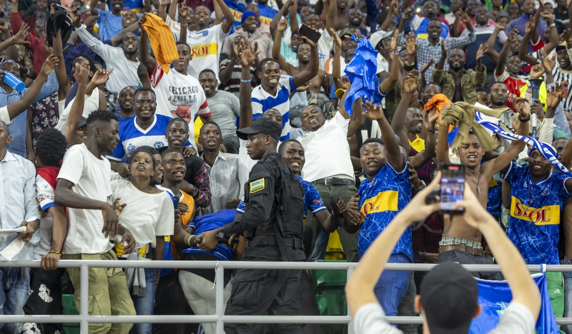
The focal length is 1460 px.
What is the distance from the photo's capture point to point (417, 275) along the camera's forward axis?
1342 cm

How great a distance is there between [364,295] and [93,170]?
668 centimetres

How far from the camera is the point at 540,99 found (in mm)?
17189

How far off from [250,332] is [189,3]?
15.2 metres

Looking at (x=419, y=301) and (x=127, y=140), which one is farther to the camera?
(x=127, y=140)

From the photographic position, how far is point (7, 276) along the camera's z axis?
37.6ft

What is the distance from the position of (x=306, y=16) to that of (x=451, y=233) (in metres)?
13.4

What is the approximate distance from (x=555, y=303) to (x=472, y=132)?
176 centimetres

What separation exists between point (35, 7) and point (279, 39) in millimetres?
6400

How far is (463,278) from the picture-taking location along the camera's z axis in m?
5.31

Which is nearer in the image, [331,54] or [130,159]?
[130,159]

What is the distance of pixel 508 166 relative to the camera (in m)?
13.9

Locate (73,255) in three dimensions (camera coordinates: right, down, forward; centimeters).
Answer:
(-172, 71, 1176)

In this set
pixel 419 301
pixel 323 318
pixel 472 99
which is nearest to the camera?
pixel 419 301

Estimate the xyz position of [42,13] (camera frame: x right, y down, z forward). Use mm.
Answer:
(-4147, -2613, 24744)

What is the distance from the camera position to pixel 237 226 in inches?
460

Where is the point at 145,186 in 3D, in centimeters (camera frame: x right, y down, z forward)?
(-124, 17, 1286)

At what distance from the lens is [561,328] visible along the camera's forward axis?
1285cm

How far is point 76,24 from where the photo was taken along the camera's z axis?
19.9 meters

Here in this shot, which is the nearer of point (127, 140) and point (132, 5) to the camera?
point (127, 140)

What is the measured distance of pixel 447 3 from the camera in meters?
29.9

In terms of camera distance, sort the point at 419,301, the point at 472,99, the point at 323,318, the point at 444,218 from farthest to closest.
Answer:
1. the point at 472,99
2. the point at 444,218
3. the point at 323,318
4. the point at 419,301

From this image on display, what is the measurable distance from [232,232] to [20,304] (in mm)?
1787
